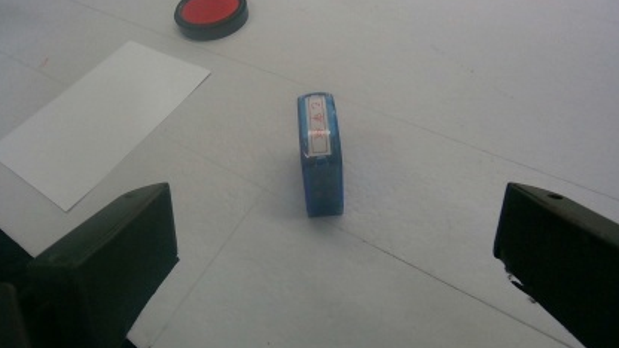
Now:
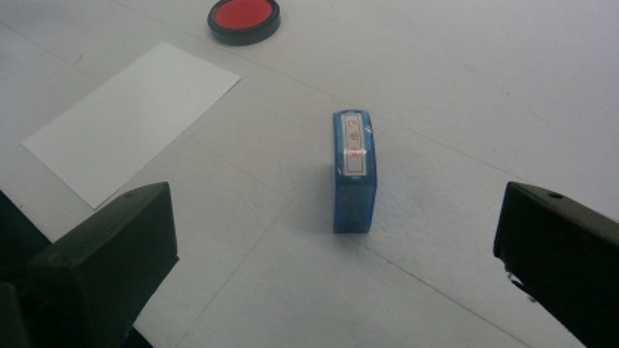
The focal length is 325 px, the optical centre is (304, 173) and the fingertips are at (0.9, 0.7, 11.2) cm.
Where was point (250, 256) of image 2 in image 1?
[226, 246]
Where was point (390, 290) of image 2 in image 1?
[366, 268]
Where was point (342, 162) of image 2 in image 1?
[307, 144]
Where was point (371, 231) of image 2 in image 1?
[345, 212]
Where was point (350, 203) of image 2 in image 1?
[322, 186]
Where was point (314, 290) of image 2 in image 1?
[291, 274]
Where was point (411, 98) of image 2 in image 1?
[379, 81]
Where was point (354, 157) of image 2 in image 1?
[318, 138]
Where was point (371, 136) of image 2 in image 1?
[334, 116]
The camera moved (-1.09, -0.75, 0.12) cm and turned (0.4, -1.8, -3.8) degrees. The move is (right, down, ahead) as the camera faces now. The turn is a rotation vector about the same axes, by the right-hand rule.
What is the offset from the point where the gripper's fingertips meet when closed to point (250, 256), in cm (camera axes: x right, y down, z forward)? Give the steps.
In image 1: (226, 246)
Lens distortion: small
With the camera's turn undone = (226, 246) rotated by (-0.4, 1.8, 3.8) degrees = (232, 243)
Disparity in x = 232 − 250 = -18 px
Pixels from centre = 232 − 304 = -72 px
Depth = (focal length × move right − pixels from centre × move ahead) / disparity = (325 × (-1.09) − (-72) × 0.12) / (-18) = (-354.25 − (-8.64)) / (-18) = -345.61 / (-18) = 19.2 cm
Right of the camera = (x − centre x) × depth / focal length = (250 − 304) × 19.2 / 325 = -3.2 cm
Down from the camera = (y − centre y) × depth / focal length = (256 − 173) × 19.2 / 325 = 4.9 cm
From the fingertips = (right, down, depth) − fingertips = (-3.2, 4.9, 19.2) − (0.9, 0.7, 11.2) = (-4.1, 4.2, 8.0) cm
Is that point where the fingertips would close? no
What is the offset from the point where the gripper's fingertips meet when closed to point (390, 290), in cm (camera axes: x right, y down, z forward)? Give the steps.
In image 1: (366, 268)
Lens distortion: small
With the camera's turn undone = (366, 268) rotated by (-0.4, 1.8, 3.8) degrees = (370, 275)
Disparity in x = 370 − 390 = -20 px
Pixels from centre = 370 − 304 = 66 px
Depth = (focal length × move right − pixels from centre × move ahead) / disparity = (325 × (-1.09) − 66 × 0.12) / (-20) = (-354.25 − 7.92) / (-20) = -362.17 / (-20) = 18.1 cm
Right of the camera = (x − centre x) × depth / focal length = (390 − 304) × 18.1 / 325 = 4.8 cm
Down from the camera = (y − centre y) × depth / focal length = (290 − 173) × 18.1 / 325 = 6.5 cm
From the fingertips = (right, down, depth) − fingertips = (4.8, 6.5, 18.1) − (0.9, 0.7, 11.2) = (3.9, 5.8, 6.9) cm
Is that point where the fingertips would close? no
